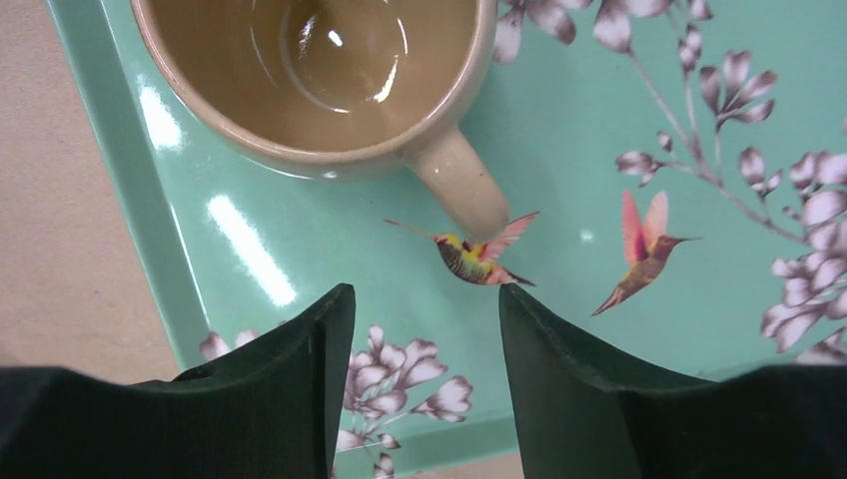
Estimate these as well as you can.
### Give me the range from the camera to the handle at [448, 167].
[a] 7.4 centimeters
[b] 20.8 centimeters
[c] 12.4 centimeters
[c]

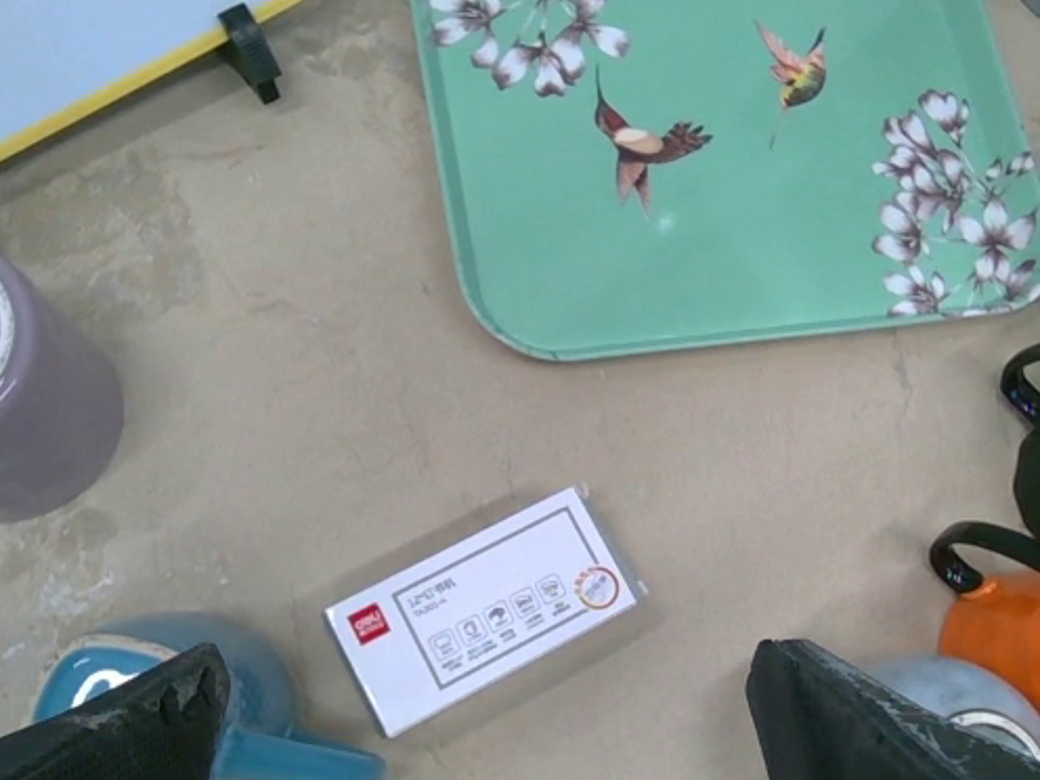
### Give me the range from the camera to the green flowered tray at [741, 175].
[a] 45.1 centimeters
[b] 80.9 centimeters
[a]

